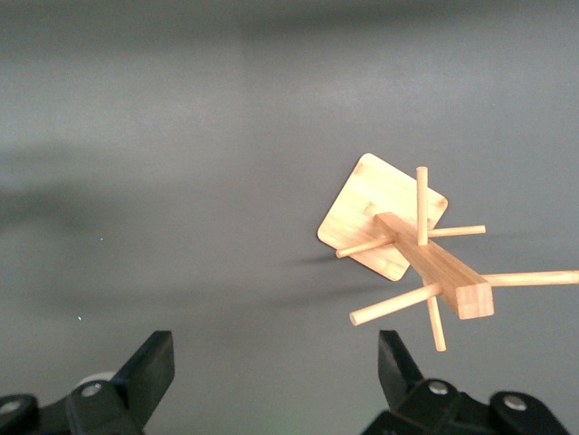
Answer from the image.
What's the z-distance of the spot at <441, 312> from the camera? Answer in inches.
23.7 in.
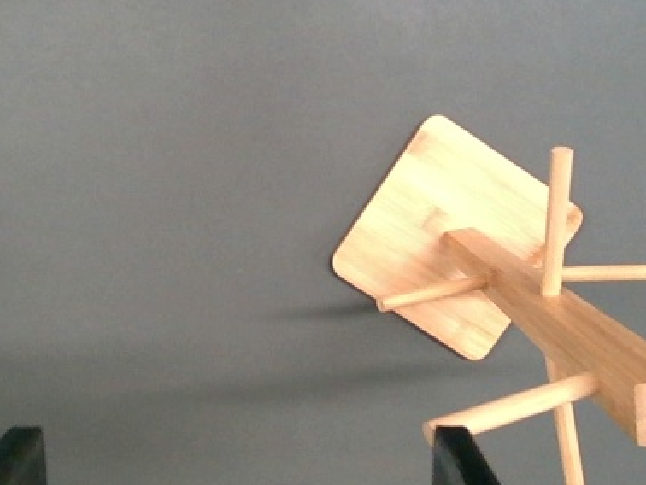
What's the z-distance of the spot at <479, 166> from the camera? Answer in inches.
22.5 in.
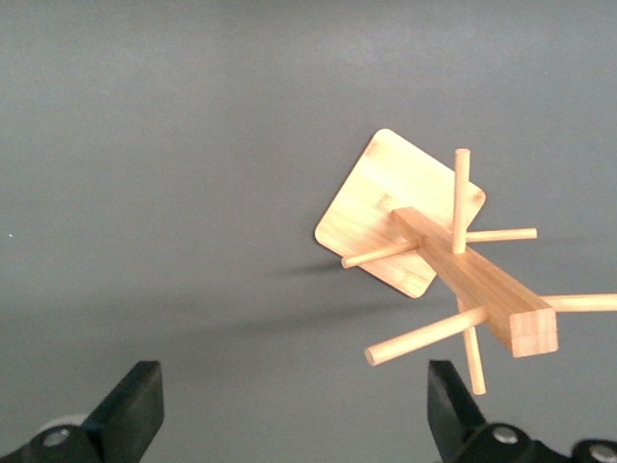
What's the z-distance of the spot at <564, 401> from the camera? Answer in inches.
24.5 in.
